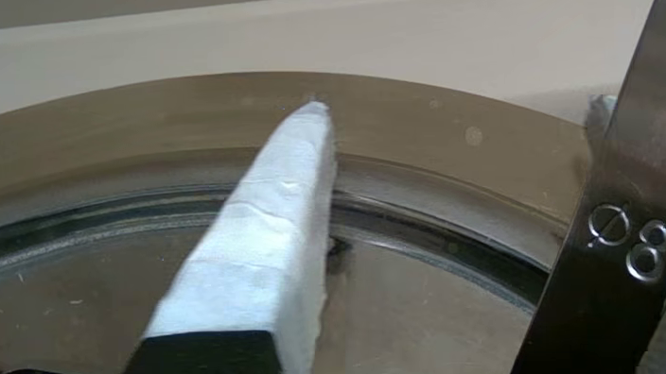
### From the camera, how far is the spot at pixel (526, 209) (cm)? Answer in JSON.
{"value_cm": 12.0}

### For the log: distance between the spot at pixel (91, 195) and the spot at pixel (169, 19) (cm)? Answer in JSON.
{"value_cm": 9.8}

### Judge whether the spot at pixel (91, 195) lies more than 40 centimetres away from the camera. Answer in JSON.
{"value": false}

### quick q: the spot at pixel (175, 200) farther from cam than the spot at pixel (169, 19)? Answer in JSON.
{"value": false}

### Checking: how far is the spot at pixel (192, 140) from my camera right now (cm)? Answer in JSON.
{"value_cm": 14.9}

